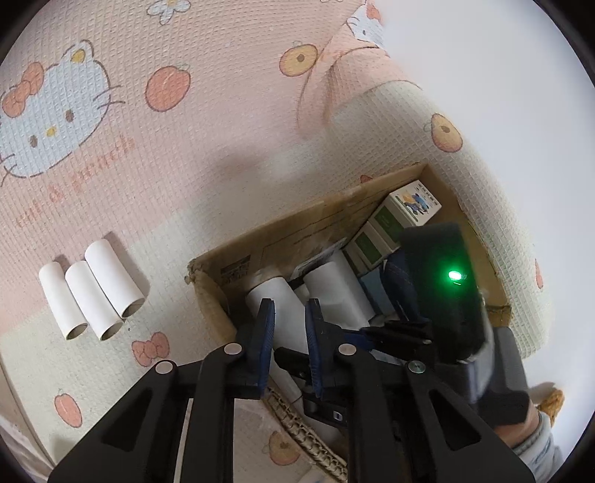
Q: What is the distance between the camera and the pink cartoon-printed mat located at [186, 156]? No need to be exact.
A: Approximately 12 inches.
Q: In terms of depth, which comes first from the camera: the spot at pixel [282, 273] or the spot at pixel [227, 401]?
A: It's the spot at pixel [227, 401].
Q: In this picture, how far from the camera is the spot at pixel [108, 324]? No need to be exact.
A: Roughly 8 inches.
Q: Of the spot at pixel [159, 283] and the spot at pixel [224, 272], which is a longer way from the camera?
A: It's the spot at pixel [159, 283].
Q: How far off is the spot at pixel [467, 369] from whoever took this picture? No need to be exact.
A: That's 3 inches.
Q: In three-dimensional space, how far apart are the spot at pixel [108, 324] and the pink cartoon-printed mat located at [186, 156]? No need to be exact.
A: It comes to 10 inches.
